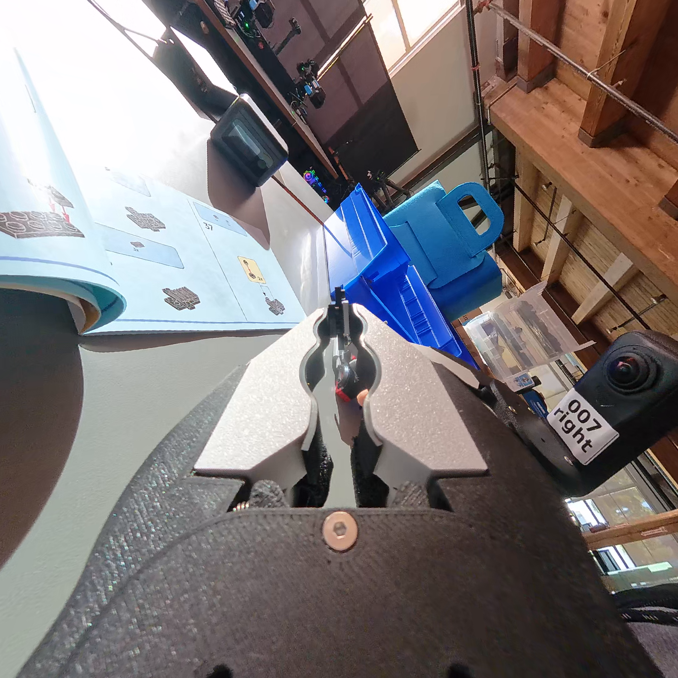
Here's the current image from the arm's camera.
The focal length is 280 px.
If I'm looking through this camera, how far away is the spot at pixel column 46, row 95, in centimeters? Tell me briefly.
I'd say 16.5cm.
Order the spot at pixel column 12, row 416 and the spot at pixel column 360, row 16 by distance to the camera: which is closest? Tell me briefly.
The spot at pixel column 12, row 416 is the nearer one.
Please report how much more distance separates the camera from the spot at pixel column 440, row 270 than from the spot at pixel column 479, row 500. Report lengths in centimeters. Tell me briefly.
Just about 64.9cm.
